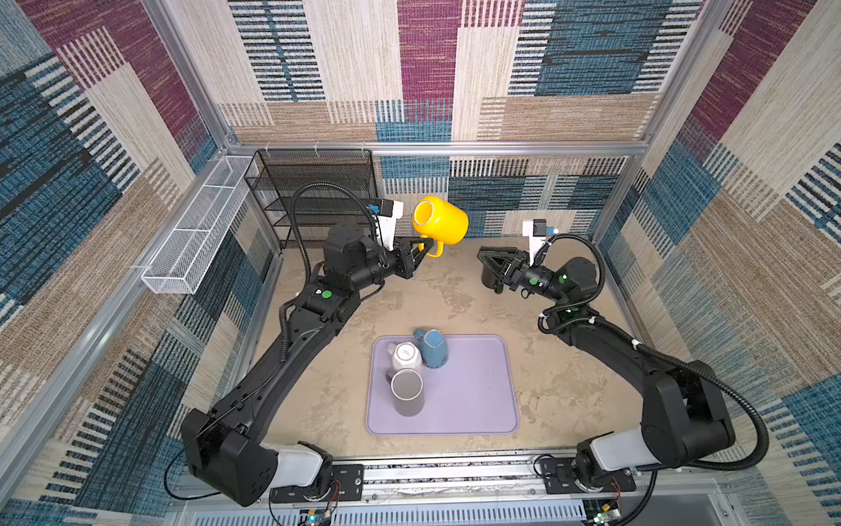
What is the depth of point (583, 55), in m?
0.800
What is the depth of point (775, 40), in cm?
61.7
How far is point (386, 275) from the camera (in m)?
0.614
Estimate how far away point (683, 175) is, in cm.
84.6
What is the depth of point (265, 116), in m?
0.895
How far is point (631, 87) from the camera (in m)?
0.861
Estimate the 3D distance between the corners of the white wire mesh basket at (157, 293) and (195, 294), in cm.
7.5
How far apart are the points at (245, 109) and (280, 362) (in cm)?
75.4
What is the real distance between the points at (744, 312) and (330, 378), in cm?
97.0
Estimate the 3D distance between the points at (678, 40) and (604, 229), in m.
0.583
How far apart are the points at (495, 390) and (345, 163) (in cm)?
78.8
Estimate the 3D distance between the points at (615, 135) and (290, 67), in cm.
90.0
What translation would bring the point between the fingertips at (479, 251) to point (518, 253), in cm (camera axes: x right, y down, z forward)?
7.5, 0.6, -2.8
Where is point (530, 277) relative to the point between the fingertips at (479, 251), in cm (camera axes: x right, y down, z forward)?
9.7, 5.6, -3.9
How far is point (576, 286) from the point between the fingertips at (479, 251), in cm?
20.6
